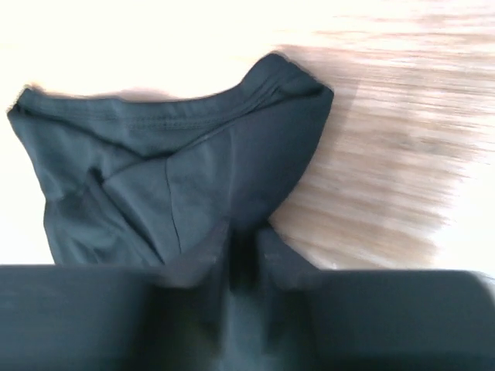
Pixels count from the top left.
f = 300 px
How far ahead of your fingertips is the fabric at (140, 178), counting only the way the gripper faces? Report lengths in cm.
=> 3.1 centimeters.
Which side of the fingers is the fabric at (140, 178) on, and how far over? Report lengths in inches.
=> Left by 2.3 inches.
